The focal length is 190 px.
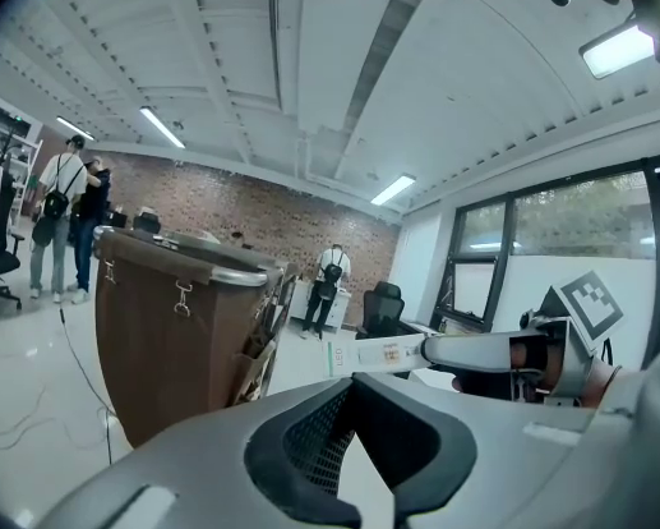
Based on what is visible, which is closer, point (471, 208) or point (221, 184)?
point (471, 208)

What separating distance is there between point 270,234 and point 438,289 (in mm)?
3093

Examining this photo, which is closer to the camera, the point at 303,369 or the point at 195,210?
the point at 303,369

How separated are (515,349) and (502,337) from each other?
0.015m

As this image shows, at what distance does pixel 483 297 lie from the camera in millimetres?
1974

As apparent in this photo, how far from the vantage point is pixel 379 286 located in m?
2.115

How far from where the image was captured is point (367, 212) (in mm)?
3762

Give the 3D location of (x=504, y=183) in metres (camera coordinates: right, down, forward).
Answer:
(2.105, -1.022, 1.723)

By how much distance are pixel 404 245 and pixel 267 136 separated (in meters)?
3.121

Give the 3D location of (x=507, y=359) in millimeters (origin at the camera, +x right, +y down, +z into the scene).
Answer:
(137, 74, 105)

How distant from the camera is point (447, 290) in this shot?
8.417 feet

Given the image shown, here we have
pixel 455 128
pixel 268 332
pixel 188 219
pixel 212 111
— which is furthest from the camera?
pixel 188 219

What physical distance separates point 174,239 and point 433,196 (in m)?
3.426

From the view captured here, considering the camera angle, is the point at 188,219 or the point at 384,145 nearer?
the point at 384,145

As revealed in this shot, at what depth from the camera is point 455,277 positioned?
2538mm

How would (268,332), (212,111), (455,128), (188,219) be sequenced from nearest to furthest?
(268,332) < (455,128) < (212,111) < (188,219)

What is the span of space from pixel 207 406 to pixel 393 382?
39.7 centimetres

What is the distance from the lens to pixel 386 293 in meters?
2.089

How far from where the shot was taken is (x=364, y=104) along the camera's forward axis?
5.484ft

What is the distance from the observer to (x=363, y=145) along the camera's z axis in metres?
2.383

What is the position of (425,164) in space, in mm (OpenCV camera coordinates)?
(1332, -1441, 2370)

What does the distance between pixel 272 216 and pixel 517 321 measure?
4016 mm

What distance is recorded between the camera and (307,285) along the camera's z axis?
125.25 inches
